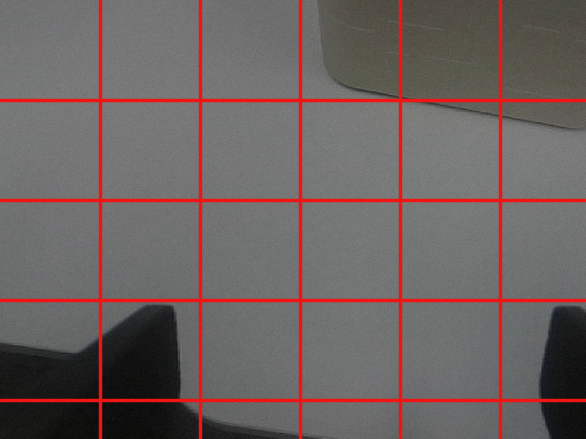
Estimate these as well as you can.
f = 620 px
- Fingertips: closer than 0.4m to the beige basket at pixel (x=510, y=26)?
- Yes
